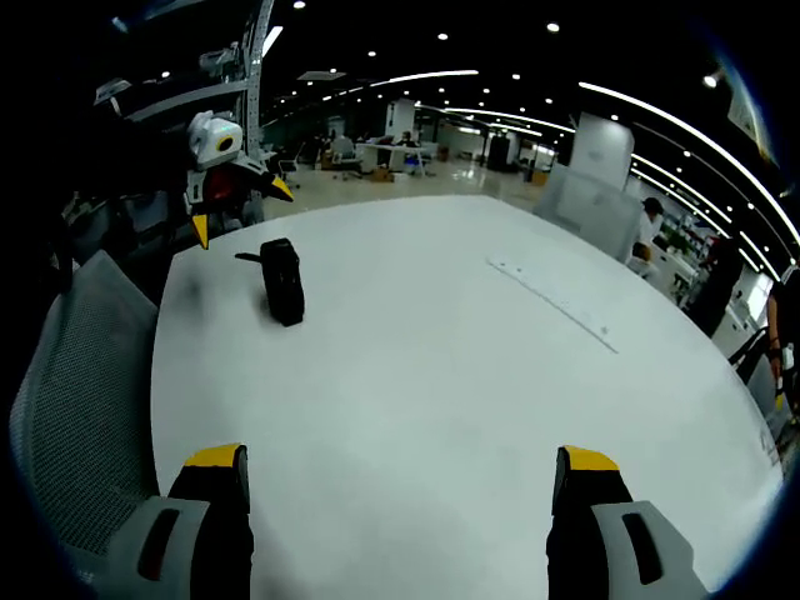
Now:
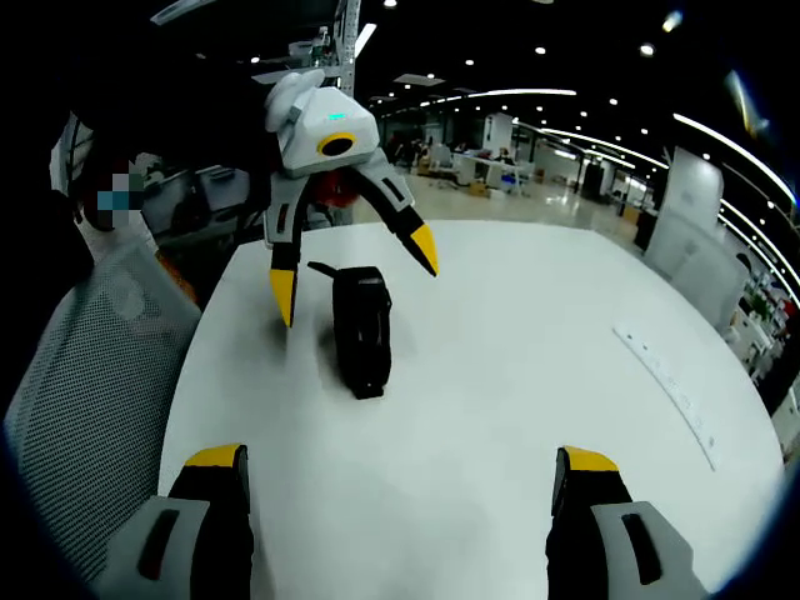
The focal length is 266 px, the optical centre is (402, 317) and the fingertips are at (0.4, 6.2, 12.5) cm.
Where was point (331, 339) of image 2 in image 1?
[266, 301]
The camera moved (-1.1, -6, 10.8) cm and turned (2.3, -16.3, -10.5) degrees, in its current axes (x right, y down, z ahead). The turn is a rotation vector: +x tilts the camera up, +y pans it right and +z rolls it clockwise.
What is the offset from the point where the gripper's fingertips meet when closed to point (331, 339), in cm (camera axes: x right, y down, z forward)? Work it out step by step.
In image 1: (266, 301)
Lens distortion: too large to triangulate
Estimated depth ≈ 25.8 cm
Right of the camera ≈ -7.1 cm
Down from the camera ≈ 2.2 cm
From the fingertips = (right, down, depth) − fingertips = (-7.1, 2.2, 25.8) − (0.4, 6.2, 12.5) = (-7.5, -4.0, 13.3) cm
Would closing now pinch that exact spot? no
